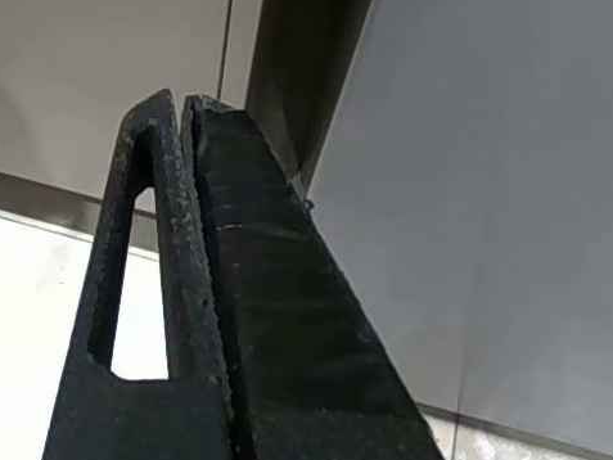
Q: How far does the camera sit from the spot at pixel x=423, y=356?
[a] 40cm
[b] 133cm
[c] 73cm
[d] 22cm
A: c
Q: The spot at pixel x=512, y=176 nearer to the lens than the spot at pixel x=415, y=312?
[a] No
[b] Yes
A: b
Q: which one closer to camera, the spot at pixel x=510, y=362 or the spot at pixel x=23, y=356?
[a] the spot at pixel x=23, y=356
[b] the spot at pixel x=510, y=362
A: b
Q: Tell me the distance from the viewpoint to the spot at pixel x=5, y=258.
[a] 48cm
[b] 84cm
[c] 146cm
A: b
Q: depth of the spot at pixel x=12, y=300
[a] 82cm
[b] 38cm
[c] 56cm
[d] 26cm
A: a
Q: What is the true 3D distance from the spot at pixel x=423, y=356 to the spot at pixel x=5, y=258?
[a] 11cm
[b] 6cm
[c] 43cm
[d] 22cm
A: c
